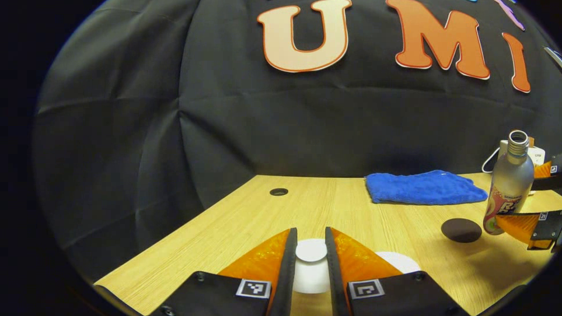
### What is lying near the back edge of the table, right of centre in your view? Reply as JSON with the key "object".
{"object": "blue cloth"}

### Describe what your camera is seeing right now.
A wooden table in front of a black cloth backdrop with large orange letters, holding a folded blue cloth, a metallic bottle and a white cylindrical object, with orange-tipped gripper fingers in the foreground and another gripper at the right.

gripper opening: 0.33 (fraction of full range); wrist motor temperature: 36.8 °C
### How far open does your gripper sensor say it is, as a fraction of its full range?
0.33 of full range

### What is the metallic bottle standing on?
The metallic bottle is standing on the wooden table.

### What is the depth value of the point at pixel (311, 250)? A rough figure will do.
The depth is 12 cm.

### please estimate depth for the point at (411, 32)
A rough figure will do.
Around 32 cm.

